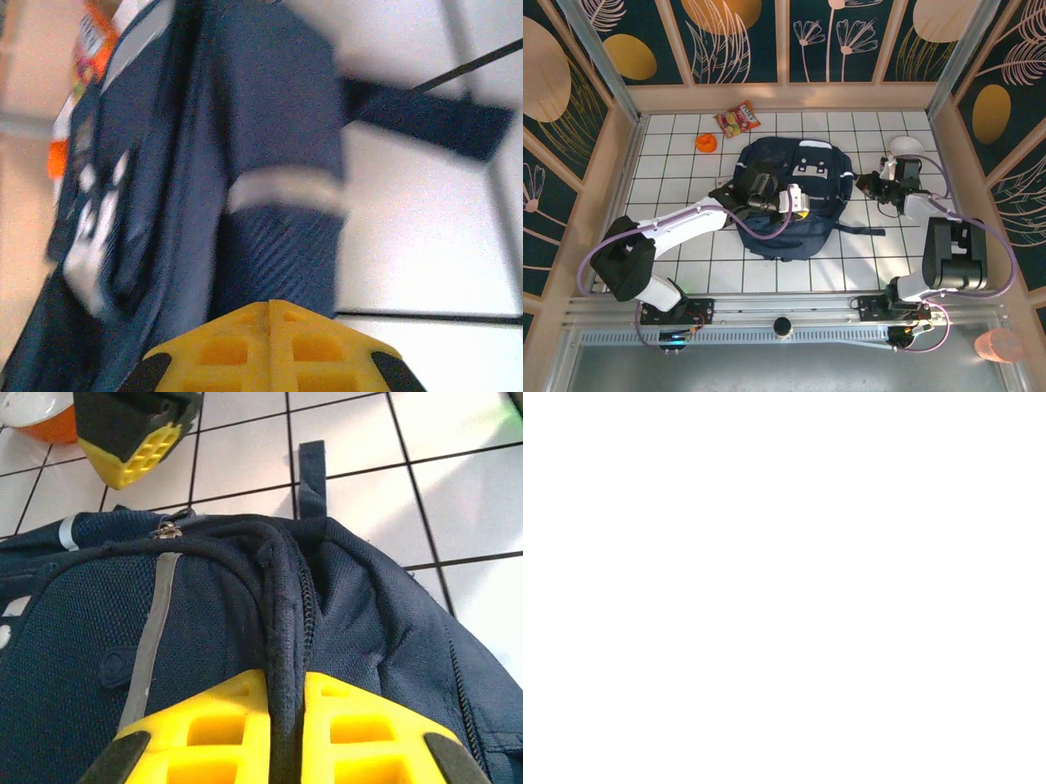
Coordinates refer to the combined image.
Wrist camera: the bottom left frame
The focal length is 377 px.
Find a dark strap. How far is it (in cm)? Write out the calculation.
Position in the image: (311, 470)
Endpoints: (299, 479), (325, 479)
Size in pixels = 325 - 299 = 26 px
True size ≈ 2.3 cm
Depth = focal length * true size / size in pixels = 377 * 2.3 / 26 = 33.3 cm
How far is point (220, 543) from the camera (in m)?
0.16
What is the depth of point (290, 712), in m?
0.07
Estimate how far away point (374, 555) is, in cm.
13.8
